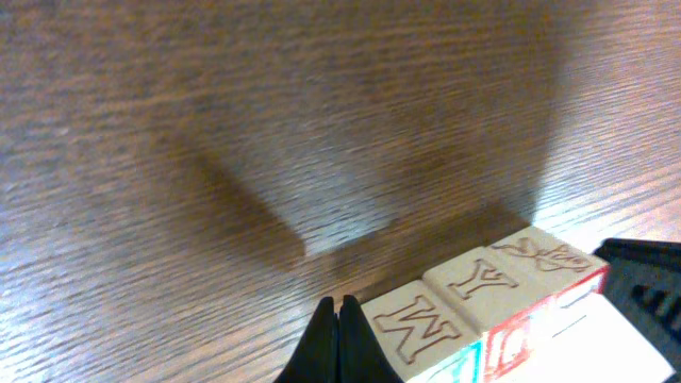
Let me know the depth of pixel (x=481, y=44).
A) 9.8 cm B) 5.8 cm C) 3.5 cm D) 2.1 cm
A
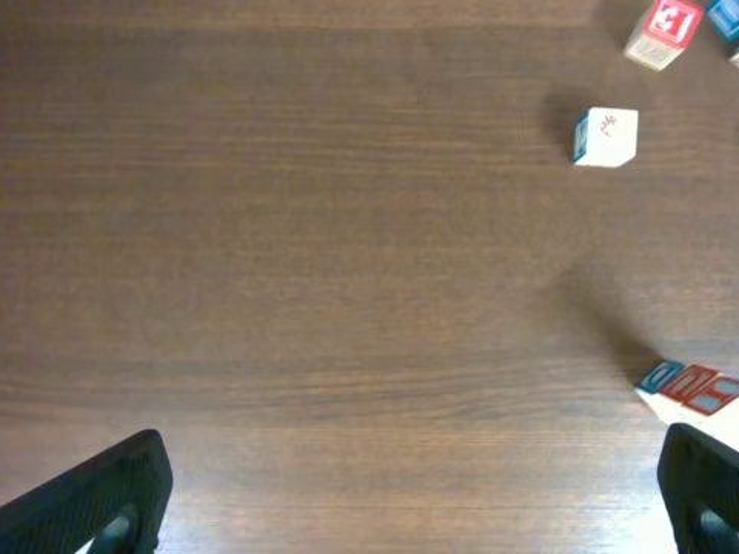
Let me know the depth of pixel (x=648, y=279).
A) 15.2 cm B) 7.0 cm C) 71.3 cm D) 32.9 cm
D
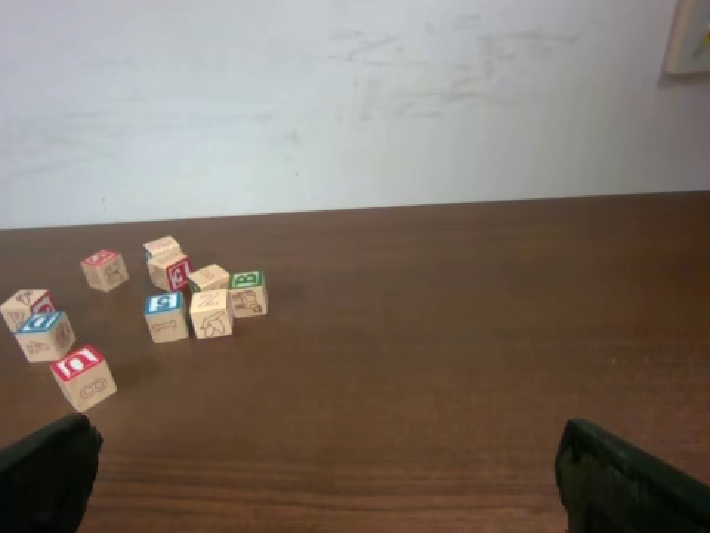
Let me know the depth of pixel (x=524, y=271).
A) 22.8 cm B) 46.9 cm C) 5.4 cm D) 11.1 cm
B
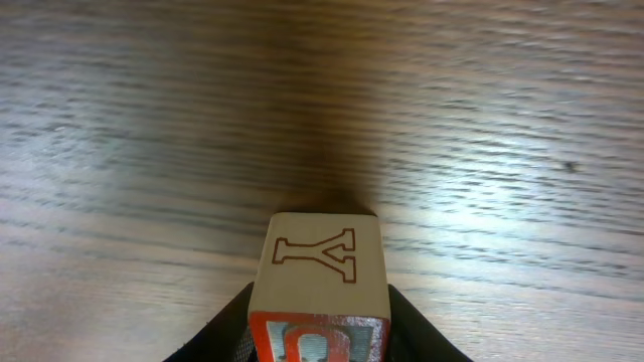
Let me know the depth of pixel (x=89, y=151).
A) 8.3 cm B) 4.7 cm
A
